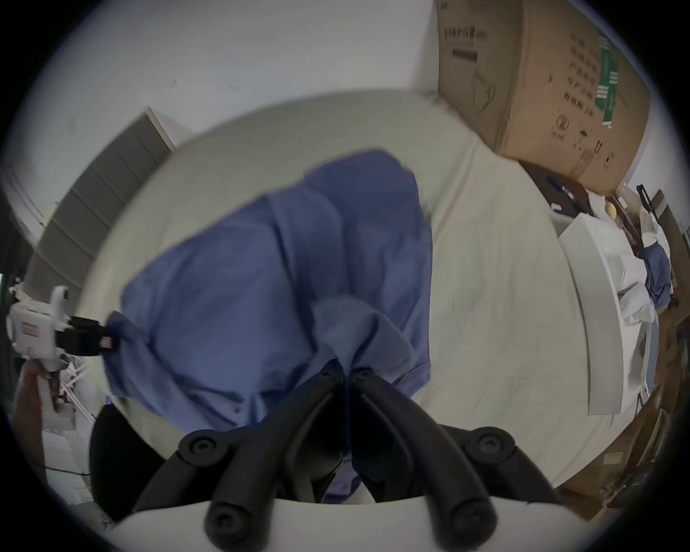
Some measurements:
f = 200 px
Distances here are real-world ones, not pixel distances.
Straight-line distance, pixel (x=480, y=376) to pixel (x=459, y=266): 4.8 in.
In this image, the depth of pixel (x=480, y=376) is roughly 6.2 in.
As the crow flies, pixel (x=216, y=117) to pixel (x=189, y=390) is 48.4 in.
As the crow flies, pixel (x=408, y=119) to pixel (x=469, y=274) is 17.5 in.
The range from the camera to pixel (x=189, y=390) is 7.2 in.
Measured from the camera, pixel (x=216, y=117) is 28.5 in away.
